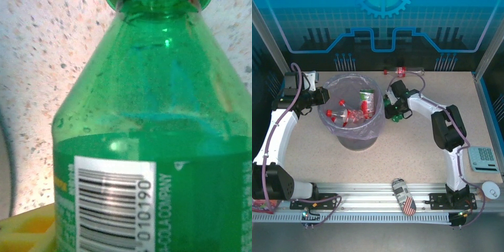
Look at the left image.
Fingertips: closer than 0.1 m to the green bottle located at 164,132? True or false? true
